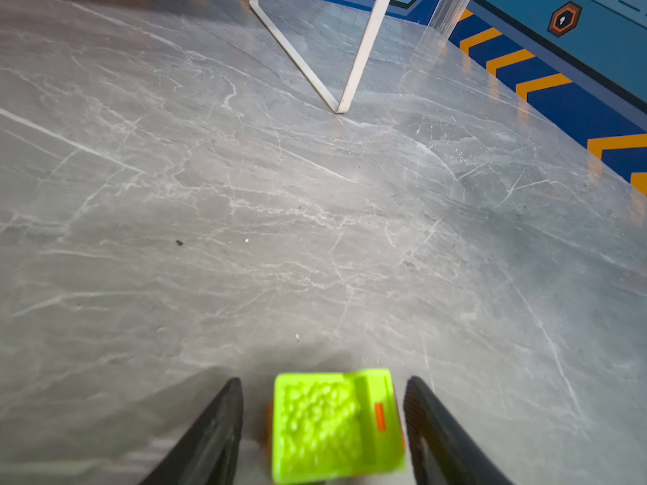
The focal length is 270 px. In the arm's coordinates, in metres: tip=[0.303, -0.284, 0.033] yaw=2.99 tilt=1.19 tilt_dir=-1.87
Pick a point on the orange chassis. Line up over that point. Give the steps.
Orange chassis: at (380, 413)
Spot straight below the gripper: (323, 394)
Error right in the picture: about 0.012 m
Error up in the picture: about -0.007 m
Picture right, in the arm's axes = (cos(yaw), sin(yaw)) = (cos(2.99), sin(2.99)) = (-0.989, 0.151)
Picture up, in the arm's axes = (-sin(yaw), cos(yaw)) = (-0.151, -0.989)
Move = error right * picture right + error up * picture up = 0.012 * (-0.989, 0.151) + (-0.007) * (-0.151, -0.989) = (-0.011, 0.009) m
Target = tip + move = (0.303, -0.284) + (-0.011, 0.009) = (0.292, -0.275) m
Length of the move = sqrt((-0.011)^2 + 0.009^2) = 0.014 m
Lined up before moving (within 0.02 m)? 0.014 < 0.02, so yes
